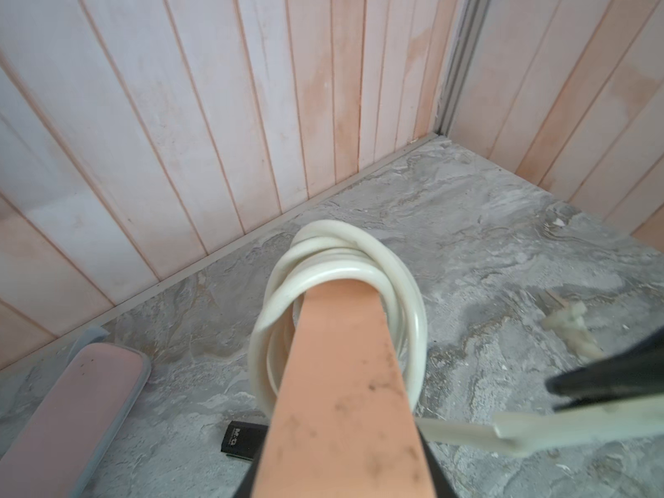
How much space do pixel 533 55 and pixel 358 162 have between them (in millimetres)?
365

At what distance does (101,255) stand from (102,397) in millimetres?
151

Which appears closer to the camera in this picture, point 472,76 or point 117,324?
point 117,324

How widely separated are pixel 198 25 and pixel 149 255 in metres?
0.263

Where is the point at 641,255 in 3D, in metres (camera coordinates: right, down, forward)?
(0.507, 0.009, 0.437)

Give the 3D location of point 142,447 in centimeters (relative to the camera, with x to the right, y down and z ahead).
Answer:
(-19.1, 18.9, 28.6)

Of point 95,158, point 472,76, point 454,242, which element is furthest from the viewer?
point 472,76

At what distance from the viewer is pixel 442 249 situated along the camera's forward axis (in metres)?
0.445

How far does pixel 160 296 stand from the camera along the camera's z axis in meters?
0.394

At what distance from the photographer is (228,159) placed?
0.392m

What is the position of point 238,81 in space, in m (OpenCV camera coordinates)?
(-0.115, -0.194, 0.352)

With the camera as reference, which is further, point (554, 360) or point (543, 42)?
point (543, 42)

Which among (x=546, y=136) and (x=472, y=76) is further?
(x=472, y=76)

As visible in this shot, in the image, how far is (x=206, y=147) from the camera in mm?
366

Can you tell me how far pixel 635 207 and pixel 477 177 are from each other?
282 mm

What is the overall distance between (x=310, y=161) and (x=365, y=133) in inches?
5.47

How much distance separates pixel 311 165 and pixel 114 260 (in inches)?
12.42

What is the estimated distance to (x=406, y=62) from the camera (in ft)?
1.752

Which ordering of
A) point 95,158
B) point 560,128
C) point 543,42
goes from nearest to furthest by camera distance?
point 95,158 < point 543,42 < point 560,128

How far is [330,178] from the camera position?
0.552m

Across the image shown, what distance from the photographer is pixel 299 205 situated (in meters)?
0.509

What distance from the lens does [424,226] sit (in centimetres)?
47.4

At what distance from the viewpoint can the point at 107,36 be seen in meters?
0.260
